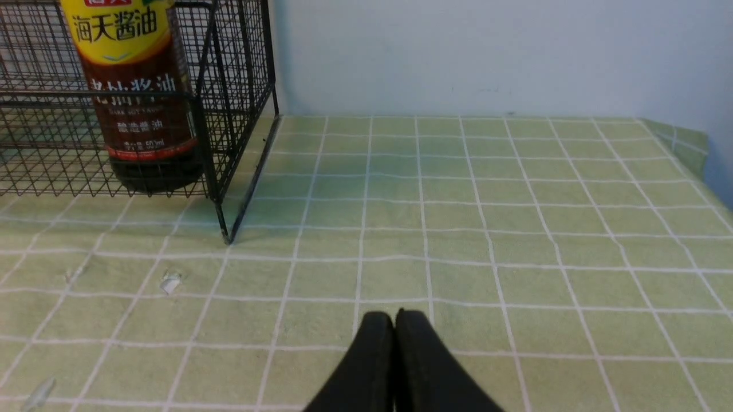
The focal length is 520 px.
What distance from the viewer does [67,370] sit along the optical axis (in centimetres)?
29.8

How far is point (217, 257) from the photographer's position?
38.0 centimetres

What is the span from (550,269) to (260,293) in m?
0.204

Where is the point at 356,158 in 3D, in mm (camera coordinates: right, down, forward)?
(-20, -56, 503)

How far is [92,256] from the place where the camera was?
380 millimetres

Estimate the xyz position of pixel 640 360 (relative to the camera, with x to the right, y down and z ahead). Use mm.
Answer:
(156, 86, 309)

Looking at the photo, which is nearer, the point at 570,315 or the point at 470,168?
the point at 570,315

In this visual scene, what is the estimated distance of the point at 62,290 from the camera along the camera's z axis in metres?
0.351

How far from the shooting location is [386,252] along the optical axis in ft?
1.271

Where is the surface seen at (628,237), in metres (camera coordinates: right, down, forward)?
(0.196, 0.017, 0.407)

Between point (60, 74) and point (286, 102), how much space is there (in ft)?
0.798

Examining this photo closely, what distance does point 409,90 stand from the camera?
1.867 feet

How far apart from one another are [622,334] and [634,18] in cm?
34.8

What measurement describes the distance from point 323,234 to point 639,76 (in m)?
0.392

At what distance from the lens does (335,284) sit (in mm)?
359

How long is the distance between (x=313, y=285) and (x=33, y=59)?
17.06 inches

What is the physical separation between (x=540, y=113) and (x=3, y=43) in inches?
22.89

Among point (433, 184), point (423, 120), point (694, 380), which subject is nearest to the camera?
point (694, 380)

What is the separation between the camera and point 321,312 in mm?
337

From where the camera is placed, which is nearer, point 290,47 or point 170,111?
point 170,111

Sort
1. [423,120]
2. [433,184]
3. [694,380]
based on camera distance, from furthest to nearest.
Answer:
[423,120], [433,184], [694,380]

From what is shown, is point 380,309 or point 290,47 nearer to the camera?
point 380,309

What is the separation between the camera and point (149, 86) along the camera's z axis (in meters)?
0.346
